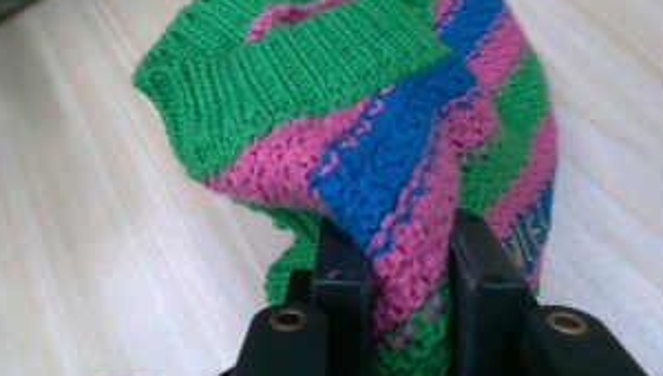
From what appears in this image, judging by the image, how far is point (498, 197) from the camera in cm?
12.1

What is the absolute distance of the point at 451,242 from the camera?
84 mm

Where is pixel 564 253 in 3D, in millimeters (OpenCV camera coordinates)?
(84, 23, 168)

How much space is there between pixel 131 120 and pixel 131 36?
0.170 ft

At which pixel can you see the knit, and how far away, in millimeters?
(348, 87), 90 millimeters

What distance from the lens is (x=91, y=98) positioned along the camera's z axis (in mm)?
247

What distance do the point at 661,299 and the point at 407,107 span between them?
0.422ft

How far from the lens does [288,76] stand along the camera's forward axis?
9.2 cm

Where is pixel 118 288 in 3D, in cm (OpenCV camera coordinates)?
(-8.9, 4.2, 20.4)

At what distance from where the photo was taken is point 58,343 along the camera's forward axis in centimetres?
20.0

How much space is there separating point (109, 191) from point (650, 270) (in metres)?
0.222

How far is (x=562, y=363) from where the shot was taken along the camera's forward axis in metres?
0.057

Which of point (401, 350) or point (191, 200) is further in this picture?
point (191, 200)

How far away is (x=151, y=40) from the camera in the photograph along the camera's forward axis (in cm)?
25.3

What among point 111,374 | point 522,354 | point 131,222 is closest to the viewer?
point 522,354

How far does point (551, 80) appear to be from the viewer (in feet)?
0.637

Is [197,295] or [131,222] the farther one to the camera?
[131,222]

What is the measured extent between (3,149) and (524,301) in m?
0.266
